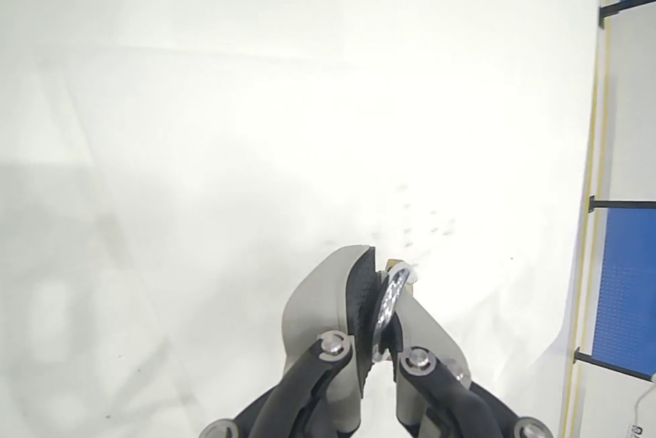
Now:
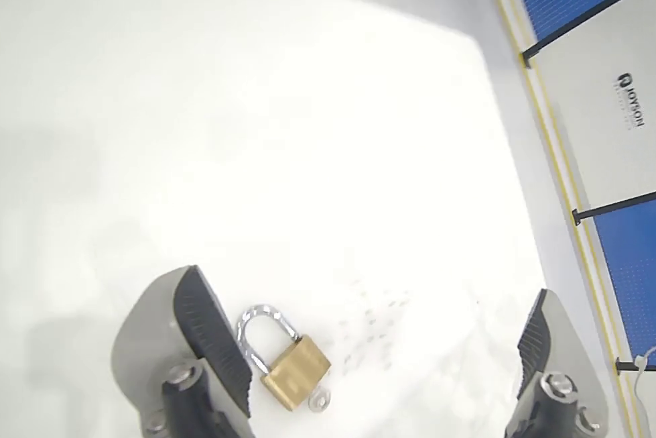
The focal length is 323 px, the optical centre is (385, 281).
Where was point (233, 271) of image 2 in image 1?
[255, 110]
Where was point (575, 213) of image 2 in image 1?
[592, 200]
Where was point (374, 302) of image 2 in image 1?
[417, 221]
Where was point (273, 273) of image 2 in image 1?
[309, 136]
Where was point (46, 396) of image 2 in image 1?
out of view
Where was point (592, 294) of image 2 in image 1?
[577, 283]
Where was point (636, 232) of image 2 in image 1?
[642, 236]
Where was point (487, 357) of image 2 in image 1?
[502, 320]
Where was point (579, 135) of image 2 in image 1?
[627, 120]
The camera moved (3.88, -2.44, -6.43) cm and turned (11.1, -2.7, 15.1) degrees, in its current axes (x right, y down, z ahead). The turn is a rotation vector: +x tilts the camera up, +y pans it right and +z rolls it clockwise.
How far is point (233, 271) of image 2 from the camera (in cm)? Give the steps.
Same point in image 1: (255, 110)
Lens distortion: small
Corrected for the turn = (255, 110) rotated by (-11.1, 2.7, -15.1) degrees = (252, 219)
Disparity in y = 219 - 271 = -52 px
Pixels from centre = 219 - 281 = -62 px
Depth = (focal length × move down - pixels from centre × move ahead) / disparity = (323 × (-2.44) - (-62) × (-6.43)) / (-52) = (-788.12 - 398.66) / (-52) = -1186.78 / (-52) = 22.8 cm
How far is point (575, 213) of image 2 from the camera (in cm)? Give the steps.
Same point in image 1: (592, 200)
Lens distortion: small
Corrected for the turn = (592, 200) rotated by (-11.1, 2.7, -15.1) degrees = (584, 210)
Disparity in x = 584 - 575 = 9 px, too small to triangulate
Depth ≈ 287.1 cm
